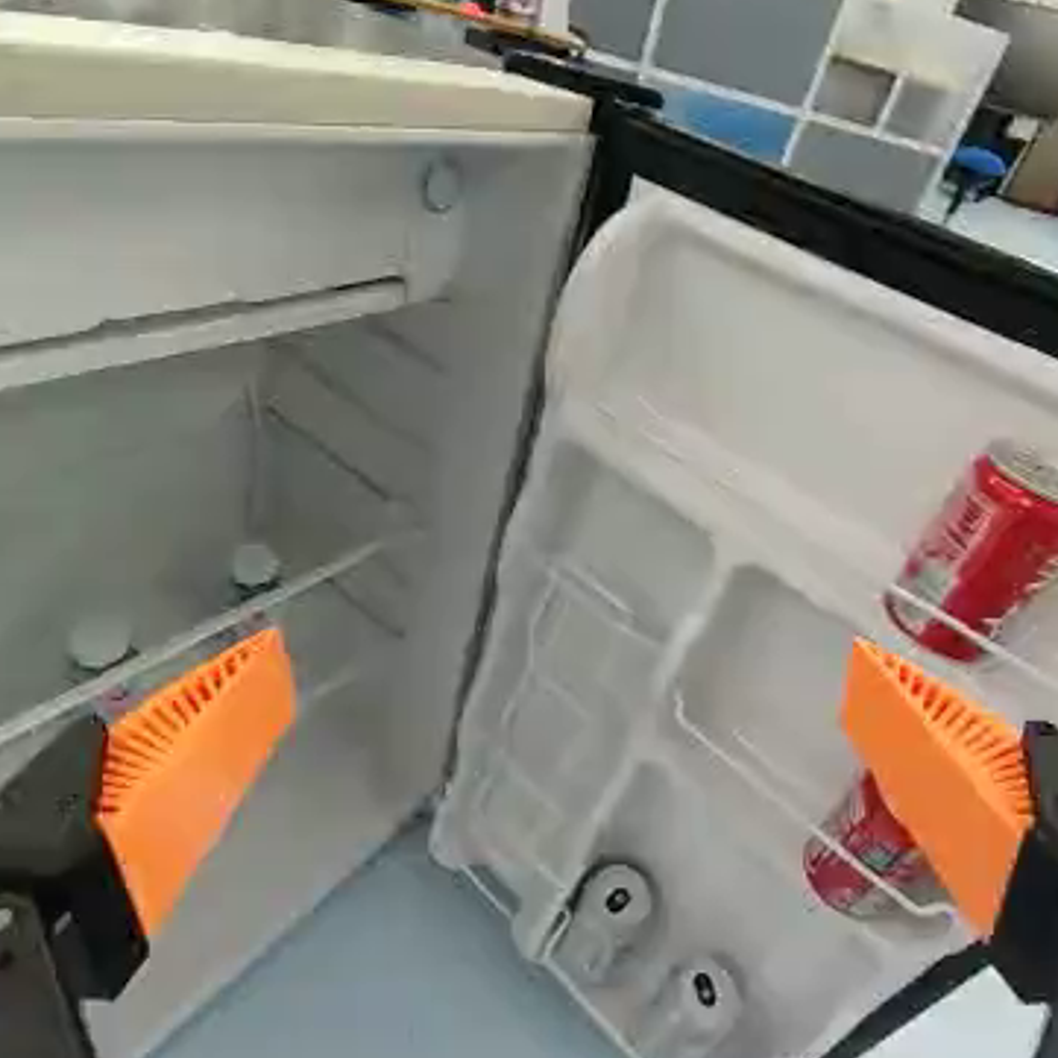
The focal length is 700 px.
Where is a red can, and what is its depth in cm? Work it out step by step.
Pixel: (1000, 537)
Endpoints: (916, 636), (1057, 463)
Apparent size = sqrt((1057 - 916)**2 + (636 - 463)**2) = 223 px
Real size ~ 10.5 cm
Depth = focal length * real size / apparent size = 700 * 10.5 / 223 = 33.0 cm
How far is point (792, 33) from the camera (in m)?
3.314
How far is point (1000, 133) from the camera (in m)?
7.750
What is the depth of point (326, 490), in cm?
74.0
